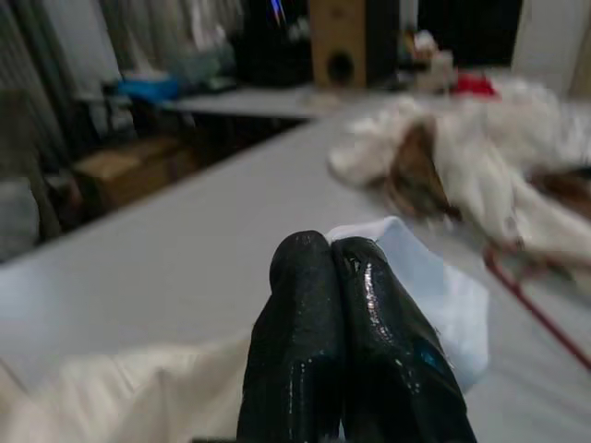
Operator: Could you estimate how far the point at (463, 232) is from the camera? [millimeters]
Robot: around 497 millimeters
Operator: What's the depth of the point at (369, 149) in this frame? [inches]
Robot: around 25.0 inches
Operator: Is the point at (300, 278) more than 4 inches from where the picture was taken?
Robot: no
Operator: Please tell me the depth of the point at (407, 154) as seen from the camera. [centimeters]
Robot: around 54.4 centimeters
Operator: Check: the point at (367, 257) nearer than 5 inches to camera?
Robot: yes
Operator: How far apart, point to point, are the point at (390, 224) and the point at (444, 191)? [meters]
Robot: around 0.420 meters
